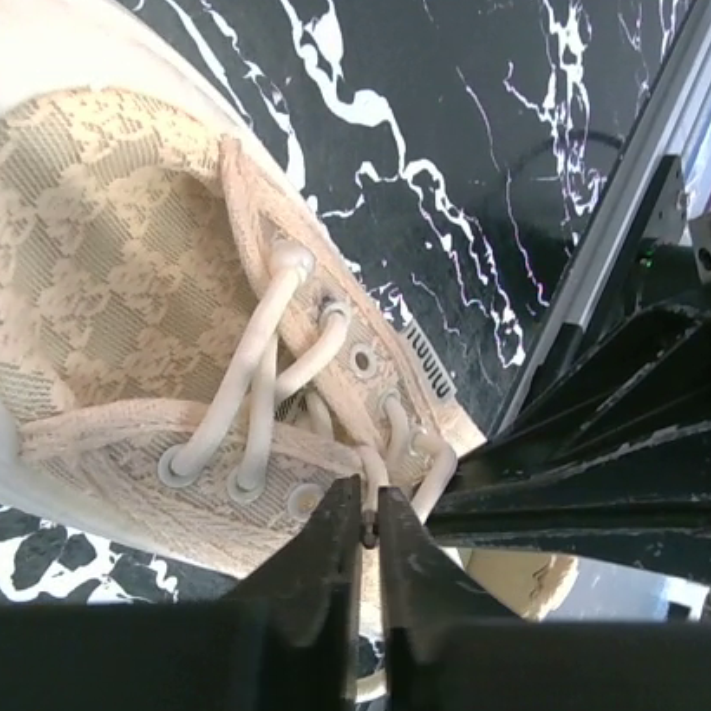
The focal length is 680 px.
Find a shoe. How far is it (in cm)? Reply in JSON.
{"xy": [96, 321], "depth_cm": 13.2}
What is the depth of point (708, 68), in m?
0.516
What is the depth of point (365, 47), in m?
0.224
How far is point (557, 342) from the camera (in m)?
0.412
